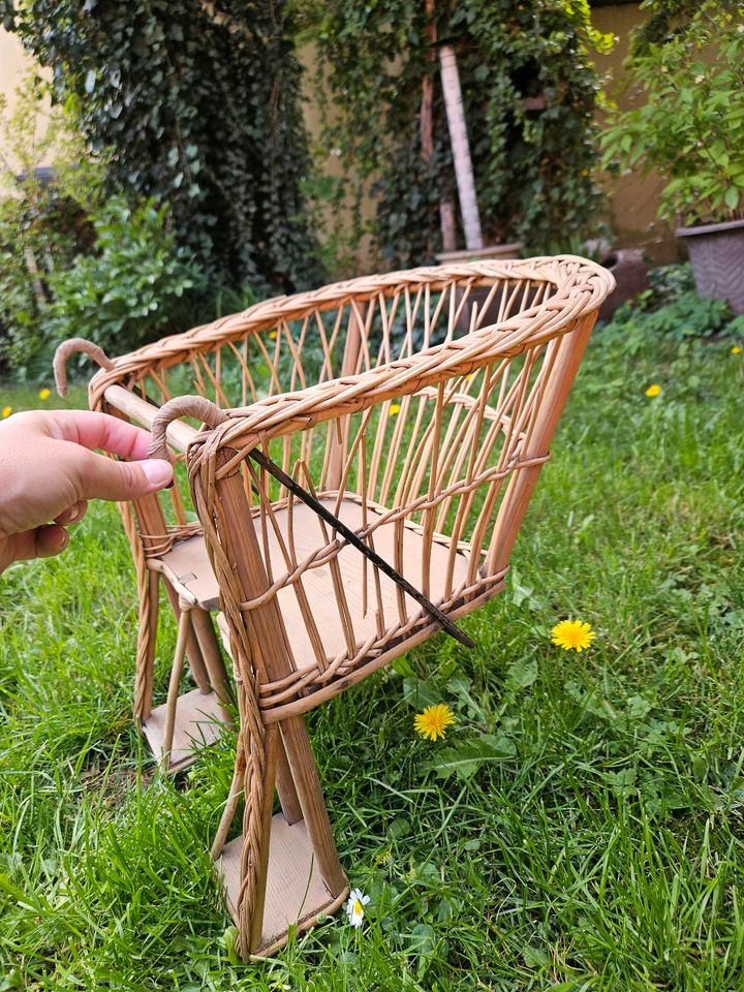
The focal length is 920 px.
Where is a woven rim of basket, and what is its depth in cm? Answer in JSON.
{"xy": [258, 317], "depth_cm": 72.6}
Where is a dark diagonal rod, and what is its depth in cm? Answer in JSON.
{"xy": [360, 545], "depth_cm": 54.2}
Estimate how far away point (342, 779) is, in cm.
72.1
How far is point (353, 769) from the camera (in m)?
0.744
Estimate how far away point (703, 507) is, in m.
0.975
